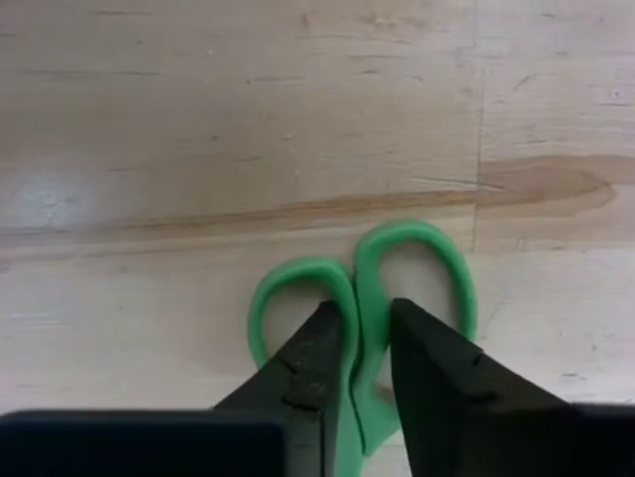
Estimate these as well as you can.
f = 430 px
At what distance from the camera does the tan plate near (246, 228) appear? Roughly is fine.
Not in view.
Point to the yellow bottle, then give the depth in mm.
No yellow bottle in this image.
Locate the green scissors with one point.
(361, 312)
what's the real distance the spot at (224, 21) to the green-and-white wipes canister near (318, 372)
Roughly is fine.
No green-and-white wipes canister in this image.
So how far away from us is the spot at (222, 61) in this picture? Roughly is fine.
About 92mm.
